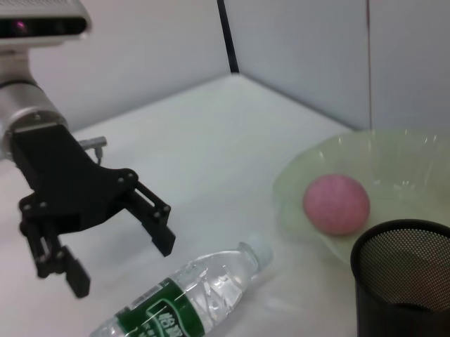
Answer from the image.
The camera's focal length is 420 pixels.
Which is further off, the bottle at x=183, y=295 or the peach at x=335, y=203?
It would be the peach.

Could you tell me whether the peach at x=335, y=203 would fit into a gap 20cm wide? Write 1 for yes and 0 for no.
1

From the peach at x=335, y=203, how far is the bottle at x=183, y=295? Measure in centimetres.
Somewhere around 17.3cm.

